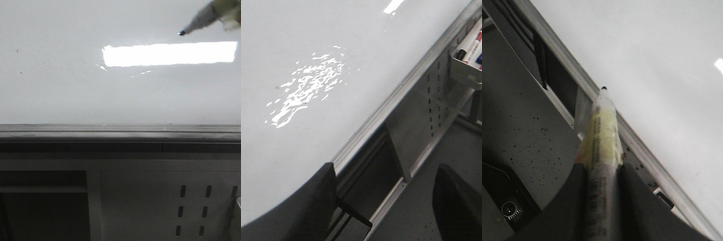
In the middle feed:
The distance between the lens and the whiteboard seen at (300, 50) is 28 cm.
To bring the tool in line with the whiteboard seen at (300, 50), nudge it left.
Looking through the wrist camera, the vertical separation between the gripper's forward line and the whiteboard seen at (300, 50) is 4 cm up.
